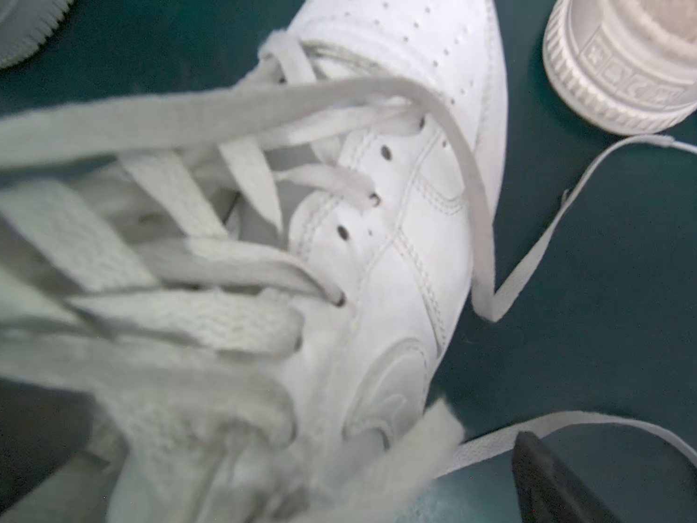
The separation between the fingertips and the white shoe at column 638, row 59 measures 166 mm.
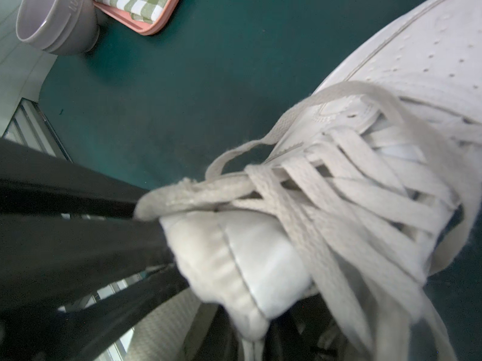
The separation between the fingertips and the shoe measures 136 mm.
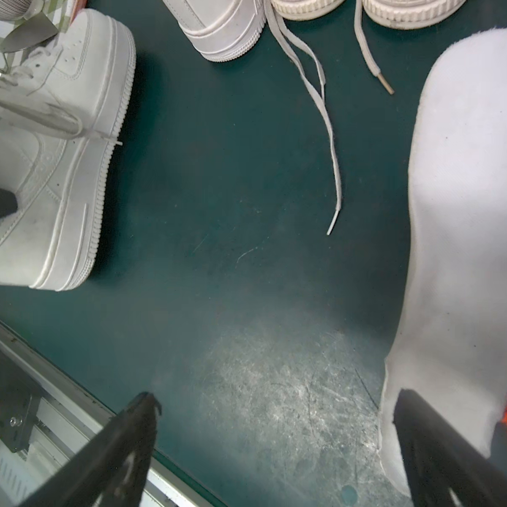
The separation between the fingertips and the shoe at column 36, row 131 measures 284 mm.
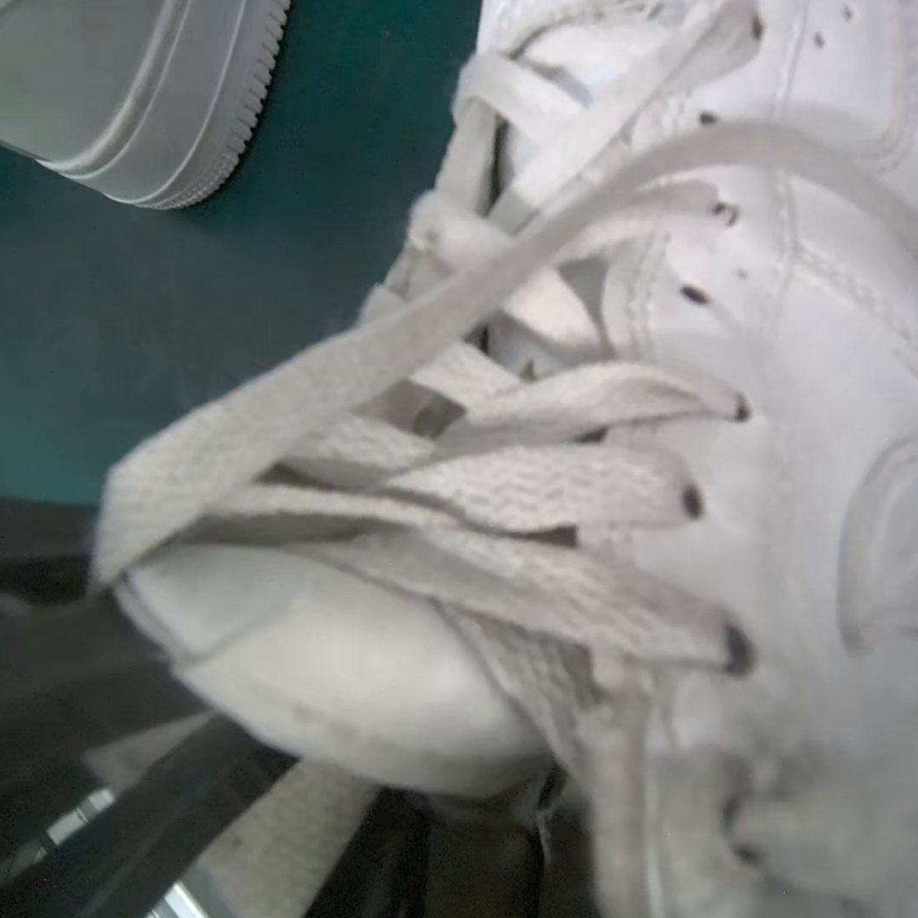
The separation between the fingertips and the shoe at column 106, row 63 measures 202 mm.
